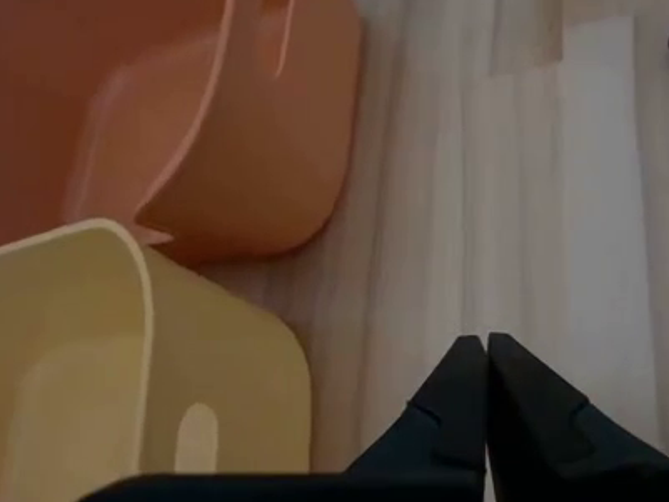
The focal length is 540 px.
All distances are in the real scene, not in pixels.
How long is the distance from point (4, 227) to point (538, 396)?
289 mm

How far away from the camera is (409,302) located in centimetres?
18.3

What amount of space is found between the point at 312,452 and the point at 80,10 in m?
0.23

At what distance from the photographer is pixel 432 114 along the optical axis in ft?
0.66

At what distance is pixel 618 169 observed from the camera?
0.503 ft

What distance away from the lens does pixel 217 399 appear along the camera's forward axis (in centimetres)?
14.4

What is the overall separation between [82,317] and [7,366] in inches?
2.40

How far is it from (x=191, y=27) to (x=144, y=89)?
0.05 m

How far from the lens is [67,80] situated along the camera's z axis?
0.32 m

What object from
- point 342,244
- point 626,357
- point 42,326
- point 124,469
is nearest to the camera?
point 626,357

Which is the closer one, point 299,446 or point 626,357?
point 626,357

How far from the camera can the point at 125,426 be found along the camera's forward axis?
242mm

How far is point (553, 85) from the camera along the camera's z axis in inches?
6.85

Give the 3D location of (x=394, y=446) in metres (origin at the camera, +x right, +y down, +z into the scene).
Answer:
(0.007, 0.023, 0.063)

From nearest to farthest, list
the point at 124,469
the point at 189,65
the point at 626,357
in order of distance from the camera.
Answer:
the point at 626,357
the point at 124,469
the point at 189,65

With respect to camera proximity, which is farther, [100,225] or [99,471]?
[99,471]

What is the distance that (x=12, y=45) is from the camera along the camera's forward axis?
0.971ft

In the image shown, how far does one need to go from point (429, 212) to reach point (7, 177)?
0.22 meters

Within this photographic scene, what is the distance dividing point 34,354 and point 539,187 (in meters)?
0.24

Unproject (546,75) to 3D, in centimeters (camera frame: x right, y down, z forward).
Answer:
(7.2, -5.9, 17.6)

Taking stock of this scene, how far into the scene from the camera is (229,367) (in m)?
0.15

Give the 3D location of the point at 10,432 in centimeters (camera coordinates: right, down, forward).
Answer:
(-15.3, 8.7, 28.3)

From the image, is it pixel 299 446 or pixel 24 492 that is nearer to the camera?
pixel 299 446
